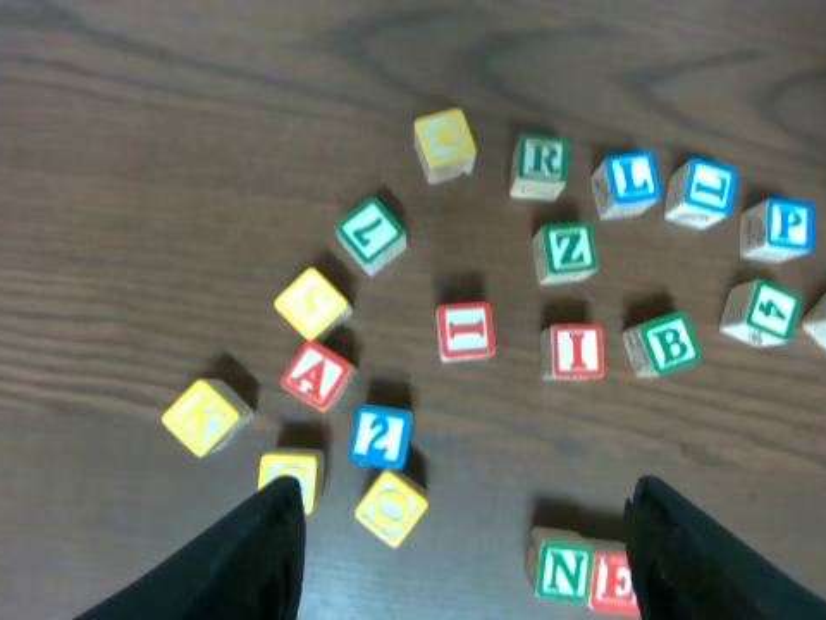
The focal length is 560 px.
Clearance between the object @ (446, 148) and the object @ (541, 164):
0.023 m
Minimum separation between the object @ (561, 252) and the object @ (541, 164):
0.022 m
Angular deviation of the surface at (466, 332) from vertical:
89°
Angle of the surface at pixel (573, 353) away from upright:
89°
